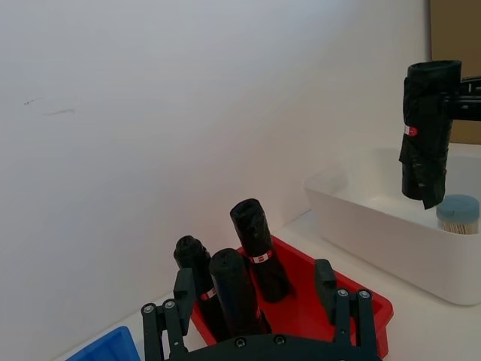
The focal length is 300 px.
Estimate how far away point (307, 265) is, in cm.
40.7
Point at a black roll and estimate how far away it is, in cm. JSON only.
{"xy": [248, 216], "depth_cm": 38.1}
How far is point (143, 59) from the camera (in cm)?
44.7
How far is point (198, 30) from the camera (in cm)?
47.8
